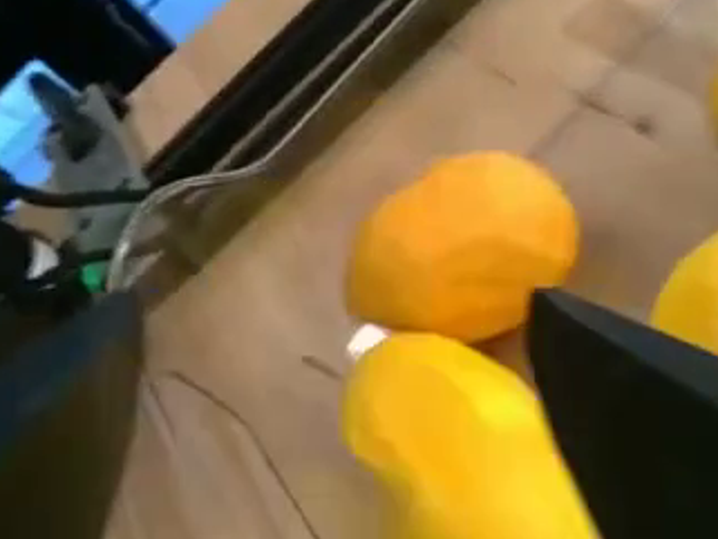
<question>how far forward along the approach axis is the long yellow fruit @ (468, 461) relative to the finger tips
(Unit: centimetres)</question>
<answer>4.8</answer>
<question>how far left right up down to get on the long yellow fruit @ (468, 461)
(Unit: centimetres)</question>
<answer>3.5 to the right, 6.8 down</answer>
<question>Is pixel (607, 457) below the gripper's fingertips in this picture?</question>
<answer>yes</answer>
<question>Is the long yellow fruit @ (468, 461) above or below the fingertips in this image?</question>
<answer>below</answer>
